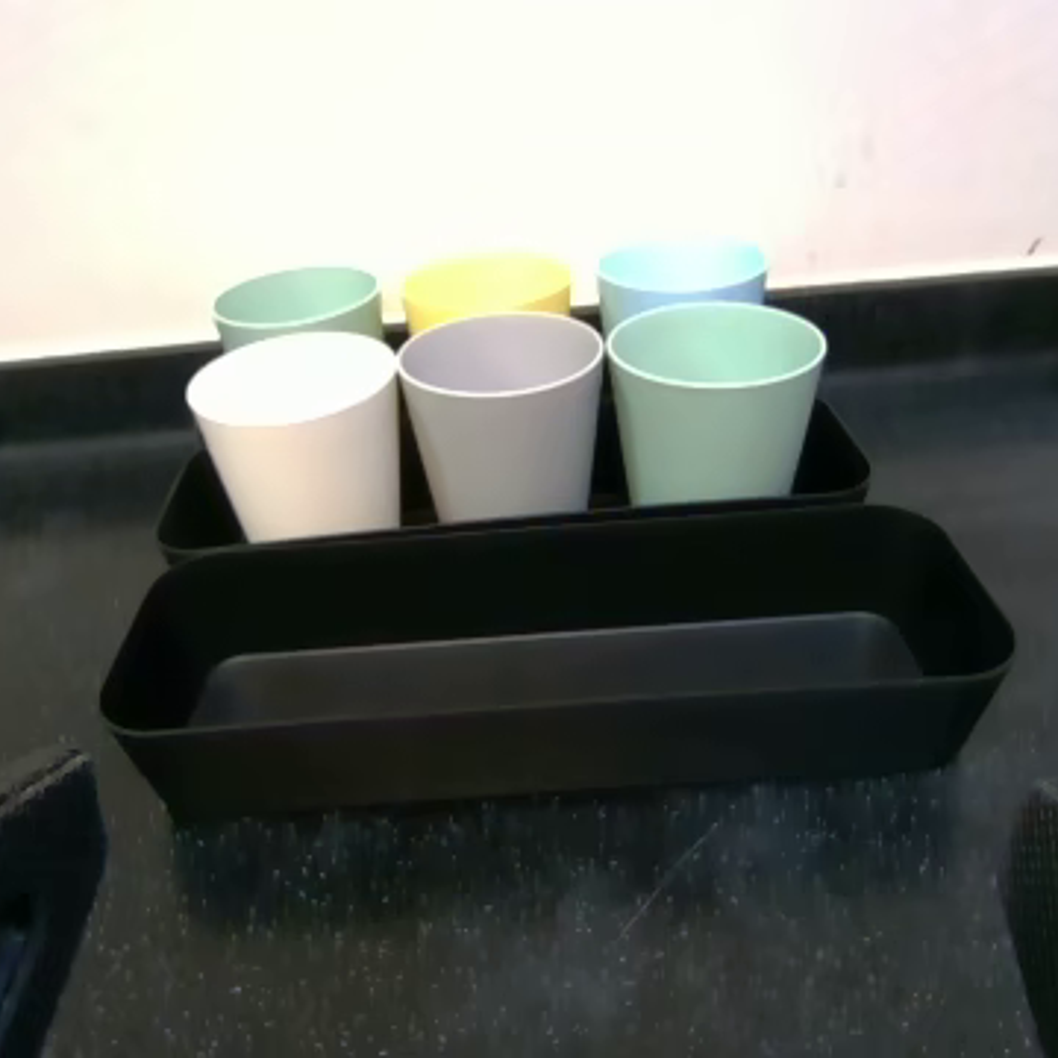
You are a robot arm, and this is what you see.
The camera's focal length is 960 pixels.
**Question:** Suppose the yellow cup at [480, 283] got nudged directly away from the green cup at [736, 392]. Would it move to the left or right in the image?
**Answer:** left

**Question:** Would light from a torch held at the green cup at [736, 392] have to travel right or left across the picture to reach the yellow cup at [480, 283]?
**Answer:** left

